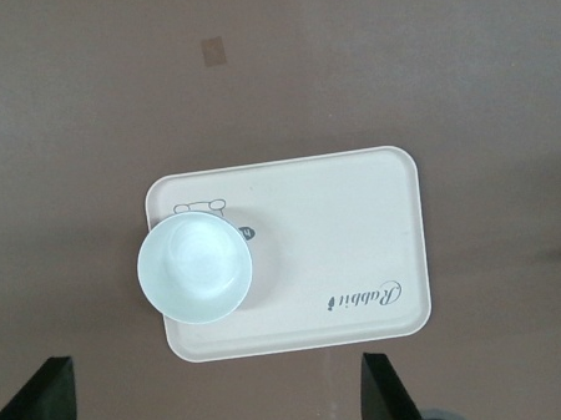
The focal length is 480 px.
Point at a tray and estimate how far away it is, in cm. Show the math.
Position in the image: (330, 226)
Opposite edges: (277, 162), (302, 348)
Size in the image = sqrt((302 - 277)^2 + (348 - 162)^2) = 188 px
Physical size: about 21.9 cm
Distance from the camera = focal length * physical size / size in the image = 480 * 21.9 / 188 = 55.9 cm
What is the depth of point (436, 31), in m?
0.526
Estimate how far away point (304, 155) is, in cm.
54.2
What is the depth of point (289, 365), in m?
0.566
